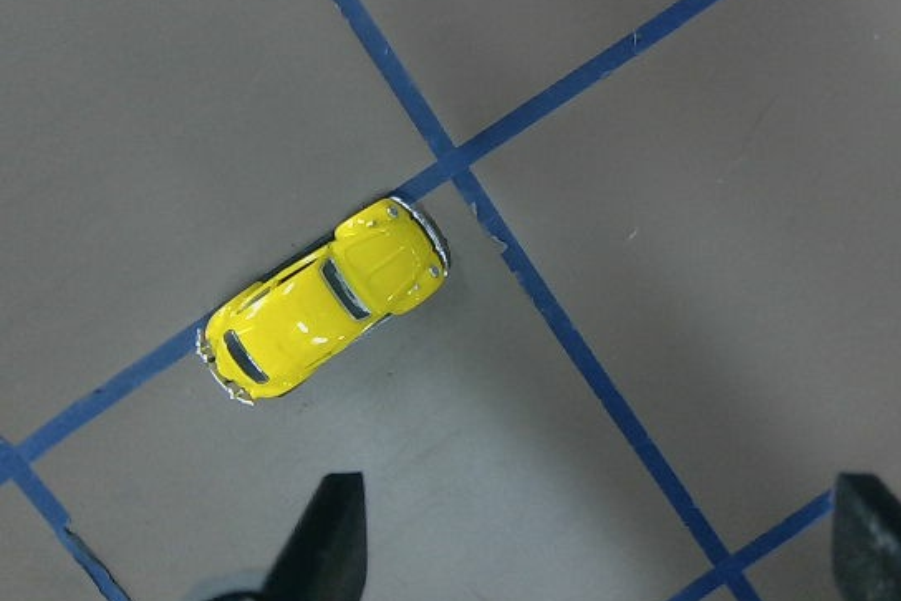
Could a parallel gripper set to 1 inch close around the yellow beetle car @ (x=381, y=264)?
no
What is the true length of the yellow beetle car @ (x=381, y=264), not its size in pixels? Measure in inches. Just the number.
4.5
